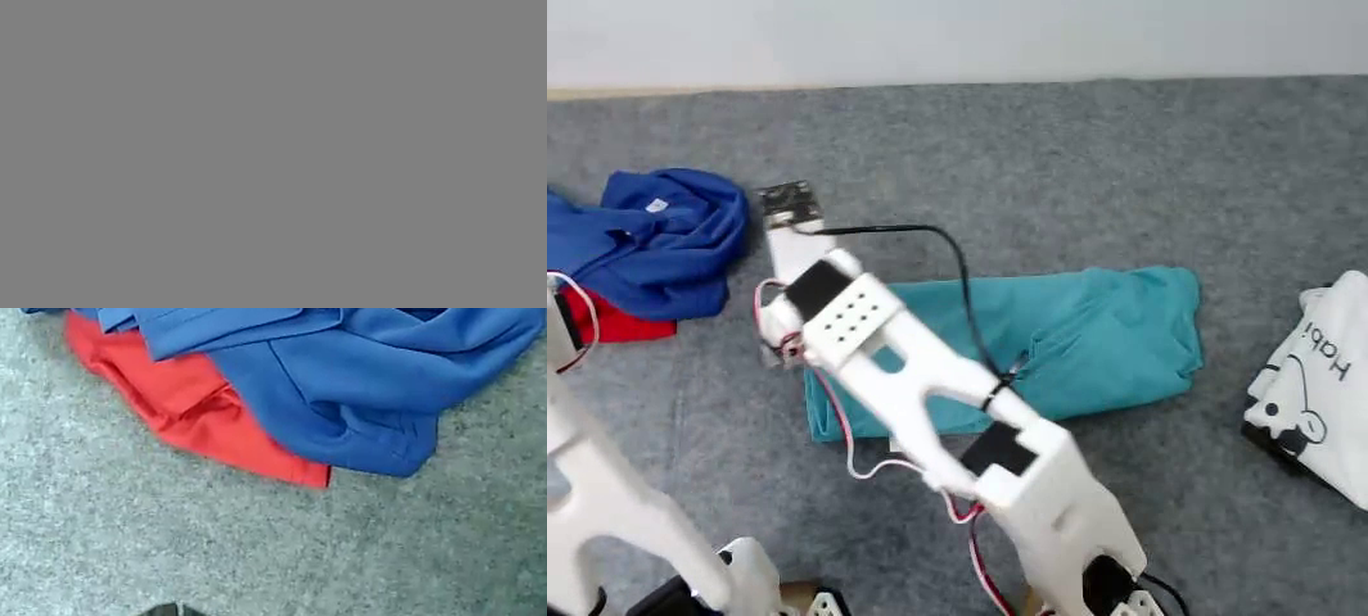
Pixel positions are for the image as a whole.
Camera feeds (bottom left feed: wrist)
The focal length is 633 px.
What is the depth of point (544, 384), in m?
0.309
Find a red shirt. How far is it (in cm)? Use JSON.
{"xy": [190, 402], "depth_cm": 30.4}
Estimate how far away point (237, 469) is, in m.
0.317
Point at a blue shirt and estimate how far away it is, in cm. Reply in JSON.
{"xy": [331, 318], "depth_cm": 26.4}
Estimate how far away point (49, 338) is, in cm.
34.5
